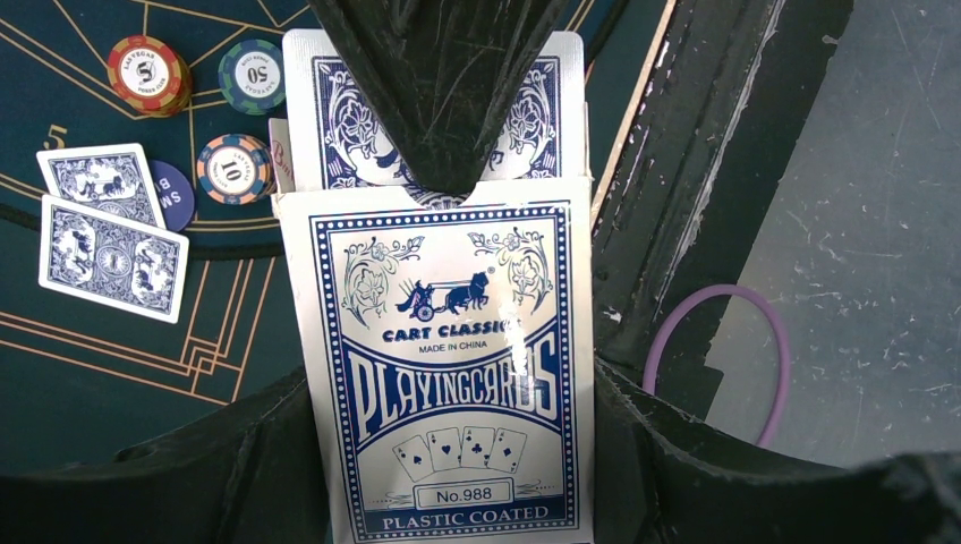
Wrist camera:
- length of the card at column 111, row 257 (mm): 90
